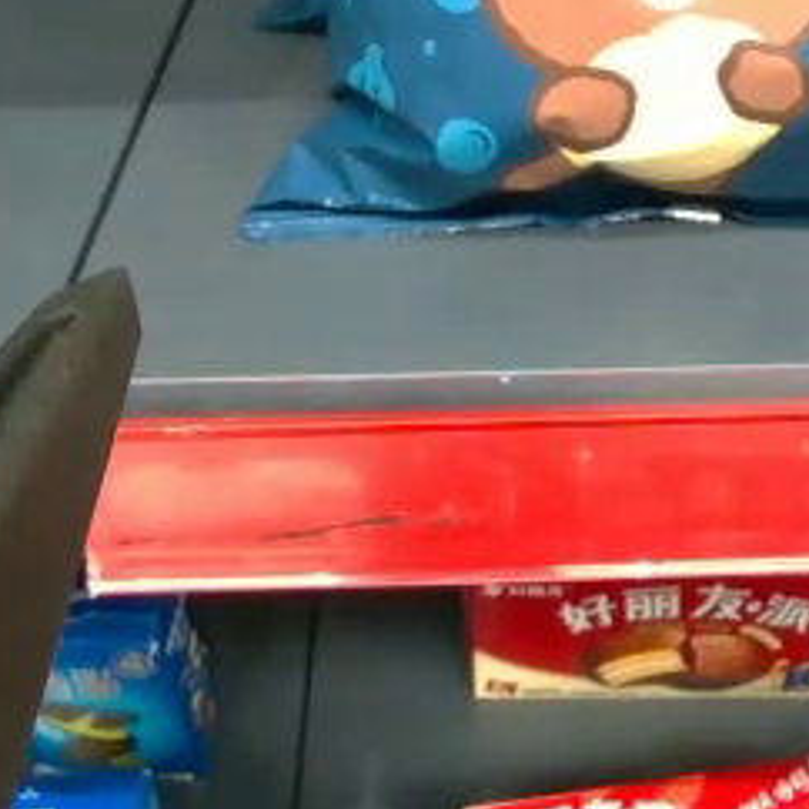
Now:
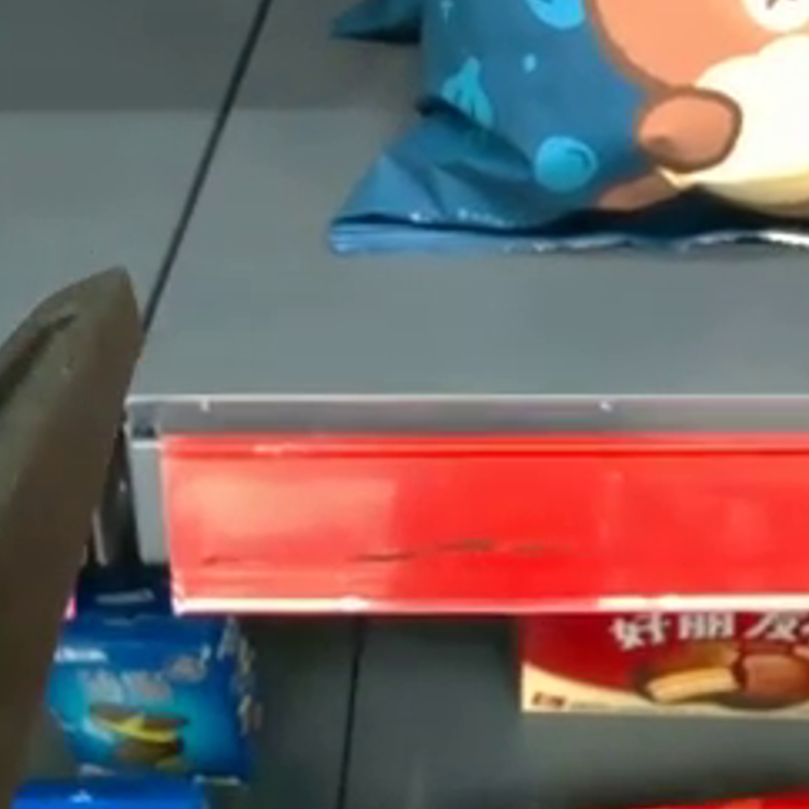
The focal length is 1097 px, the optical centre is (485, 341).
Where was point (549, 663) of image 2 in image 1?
[500, 650]
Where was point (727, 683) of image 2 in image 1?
[675, 664]
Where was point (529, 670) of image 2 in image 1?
[481, 657]
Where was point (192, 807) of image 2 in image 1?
[140, 801]
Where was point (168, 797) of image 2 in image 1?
[115, 792]
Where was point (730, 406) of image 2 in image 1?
[630, 377]
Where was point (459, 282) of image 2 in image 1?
[370, 265]
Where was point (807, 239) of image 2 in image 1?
[711, 215]
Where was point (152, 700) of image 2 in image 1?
[101, 697]
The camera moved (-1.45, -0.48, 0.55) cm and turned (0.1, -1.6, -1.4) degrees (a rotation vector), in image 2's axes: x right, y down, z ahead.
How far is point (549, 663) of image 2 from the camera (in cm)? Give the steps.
In image 1: (500, 650)
Lens distortion: small
With the camera's turn undone = (500, 650) rotated by (-0.1, 1.6, 1.4) degrees = (523, 653)
Disparity in x = 523 − 549 = -26 px
Pixels from centre = 523 − 485 = 38 px
Depth = (focal length × move right − pixels from centre × move ahead) ÷ disparity = (1097 × (-1.45) − 38 × 0.55) ÷ (-26) = (-1590.65 − 20.9) ÷ (-26) = -1611.55 ÷ (-26) = 62.0 cm
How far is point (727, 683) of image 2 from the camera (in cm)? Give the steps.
In image 1: (675, 664)
Lens distortion: small
With the camera's turn undone = (675, 664) rotated by (-0.1, 1.6, 1.4) degrees = (699, 673)
Disparity in x = 699 − 727 = -28 px
Pixels from centre = 699 − 485 = 214 px
Depth = (focal length × move right − pixels from centre × move ahead) ÷ disparity = (1097 × (-1.45) − 214 × 0.55) ÷ (-28) = (-1590.65 − 117.7) ÷ (-28) = -1708.35 ÷ (-28) = 61.0 cm
